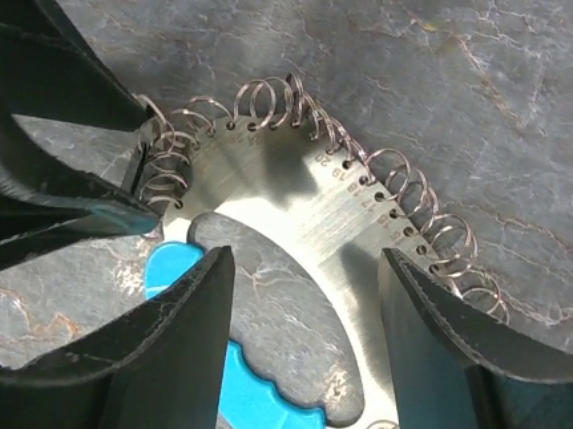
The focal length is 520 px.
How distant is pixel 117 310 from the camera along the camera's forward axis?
25.3cm

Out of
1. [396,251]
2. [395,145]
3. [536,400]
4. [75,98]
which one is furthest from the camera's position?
[395,145]

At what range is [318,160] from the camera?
0.752 feet

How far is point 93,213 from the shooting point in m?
0.179

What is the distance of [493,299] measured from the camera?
0.719 ft

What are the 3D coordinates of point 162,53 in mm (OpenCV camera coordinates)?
(-57, -75, 240)

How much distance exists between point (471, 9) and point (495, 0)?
11 mm

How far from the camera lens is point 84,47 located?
18.6 centimetres

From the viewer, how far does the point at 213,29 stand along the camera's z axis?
235 mm

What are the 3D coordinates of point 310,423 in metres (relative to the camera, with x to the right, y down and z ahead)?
(0.011, 0.092, 0.233)

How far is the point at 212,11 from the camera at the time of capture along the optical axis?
0.770 ft

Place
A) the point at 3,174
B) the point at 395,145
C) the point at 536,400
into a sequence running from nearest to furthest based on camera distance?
the point at 536,400
the point at 3,174
the point at 395,145

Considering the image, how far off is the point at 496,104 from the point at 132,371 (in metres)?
0.192

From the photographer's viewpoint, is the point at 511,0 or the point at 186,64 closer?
the point at 511,0

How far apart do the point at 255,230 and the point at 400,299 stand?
129 millimetres

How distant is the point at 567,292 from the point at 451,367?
6.60 inches

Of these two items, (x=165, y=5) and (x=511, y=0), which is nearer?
(x=511, y=0)

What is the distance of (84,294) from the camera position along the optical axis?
0.255m

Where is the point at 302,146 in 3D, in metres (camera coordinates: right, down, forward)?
(0.007, -0.030, 0.230)

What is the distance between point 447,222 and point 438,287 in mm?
115

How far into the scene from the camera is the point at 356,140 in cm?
22.6

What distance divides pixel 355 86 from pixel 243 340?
0.410 ft

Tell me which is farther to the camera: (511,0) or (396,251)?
(511,0)
